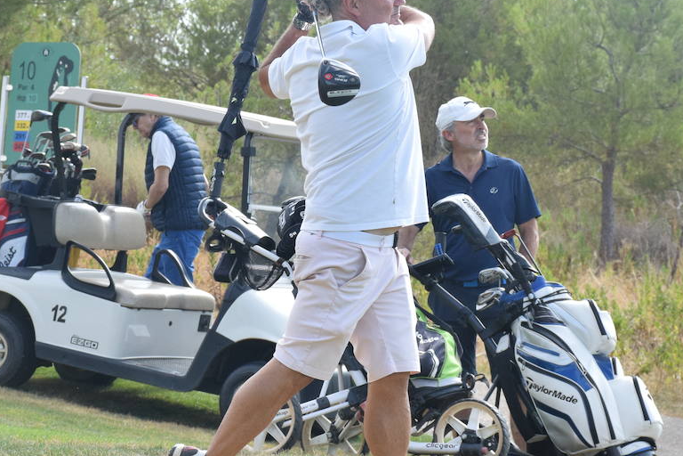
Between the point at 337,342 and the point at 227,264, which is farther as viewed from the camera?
the point at 227,264

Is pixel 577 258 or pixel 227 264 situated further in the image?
pixel 577 258

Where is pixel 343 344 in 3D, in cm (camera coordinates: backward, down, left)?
(-767, 34, -1)

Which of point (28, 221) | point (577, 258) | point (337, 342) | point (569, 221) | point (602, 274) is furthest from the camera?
point (569, 221)

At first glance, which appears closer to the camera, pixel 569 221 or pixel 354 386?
pixel 354 386

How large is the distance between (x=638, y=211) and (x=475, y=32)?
4.44 m

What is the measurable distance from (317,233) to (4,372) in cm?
974

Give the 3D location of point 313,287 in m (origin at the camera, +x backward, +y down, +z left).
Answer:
(-7.58, 0.17, 0.08)

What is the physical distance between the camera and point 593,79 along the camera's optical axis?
39.5m

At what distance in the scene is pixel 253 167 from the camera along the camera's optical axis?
57.3 feet

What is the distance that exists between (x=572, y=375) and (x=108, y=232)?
17.0 feet

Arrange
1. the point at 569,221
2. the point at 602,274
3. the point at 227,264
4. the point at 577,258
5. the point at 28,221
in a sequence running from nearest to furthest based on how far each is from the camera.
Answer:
the point at 227,264
the point at 28,221
the point at 602,274
the point at 577,258
the point at 569,221

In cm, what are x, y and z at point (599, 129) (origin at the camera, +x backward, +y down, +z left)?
(-3972, -150, -394)

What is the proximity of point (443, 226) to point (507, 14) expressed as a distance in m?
30.9

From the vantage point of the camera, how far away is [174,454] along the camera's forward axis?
25.3 ft

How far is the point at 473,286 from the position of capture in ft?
45.3

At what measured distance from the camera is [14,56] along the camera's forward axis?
2816 cm

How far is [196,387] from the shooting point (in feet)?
49.9

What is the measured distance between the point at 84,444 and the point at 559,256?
2101cm

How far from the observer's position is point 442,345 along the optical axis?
13.4 m

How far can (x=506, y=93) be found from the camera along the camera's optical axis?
42.1 m

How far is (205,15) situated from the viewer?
54.0 m

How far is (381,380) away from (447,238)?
6.08 meters
